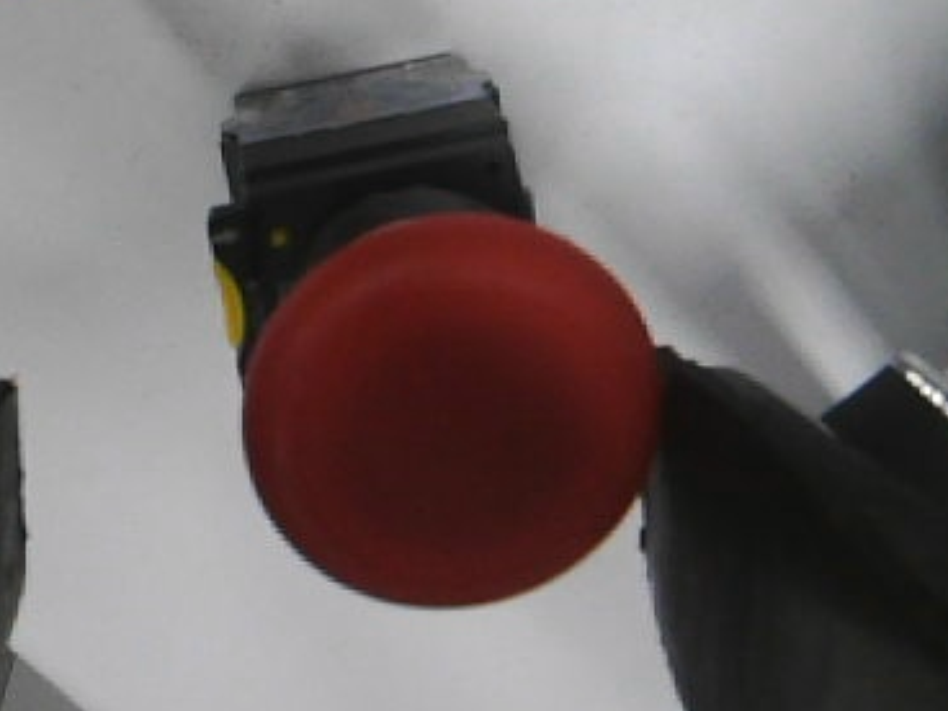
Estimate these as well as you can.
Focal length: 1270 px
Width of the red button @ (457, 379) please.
roughly 0.039 meters
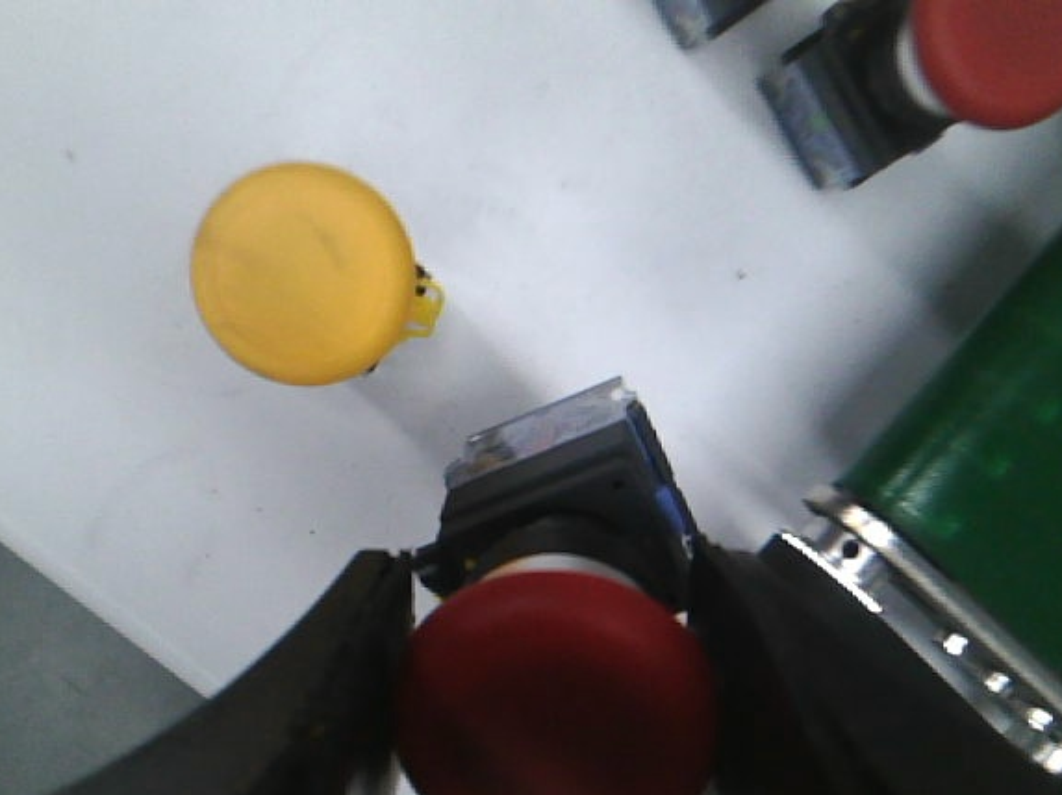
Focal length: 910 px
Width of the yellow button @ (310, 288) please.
roughly 0.039 meters
